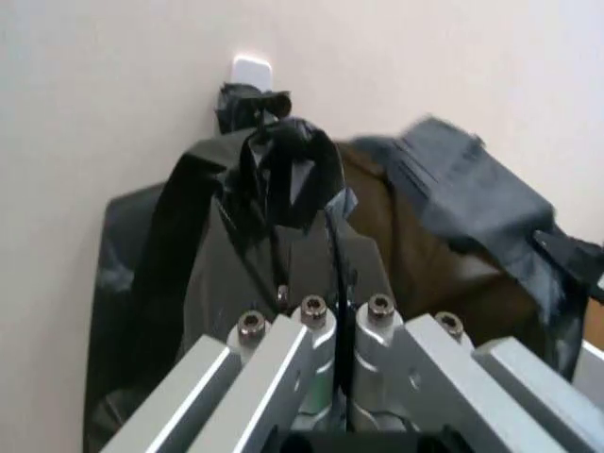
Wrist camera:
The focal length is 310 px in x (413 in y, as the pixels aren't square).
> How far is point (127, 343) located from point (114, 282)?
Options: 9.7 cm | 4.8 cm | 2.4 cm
4.8 cm
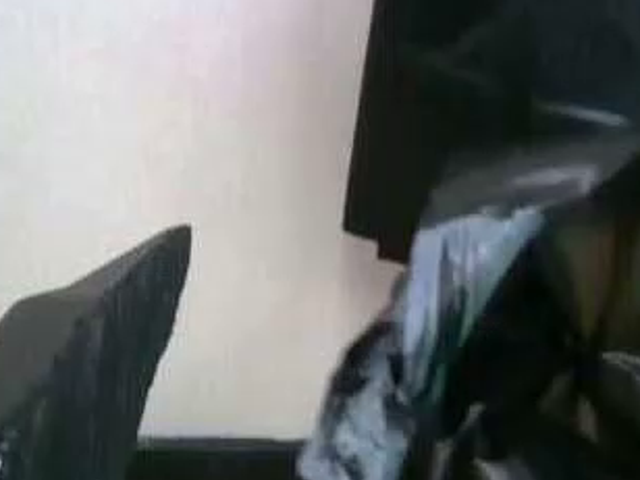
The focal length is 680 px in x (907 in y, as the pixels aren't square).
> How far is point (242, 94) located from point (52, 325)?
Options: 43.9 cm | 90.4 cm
43.9 cm
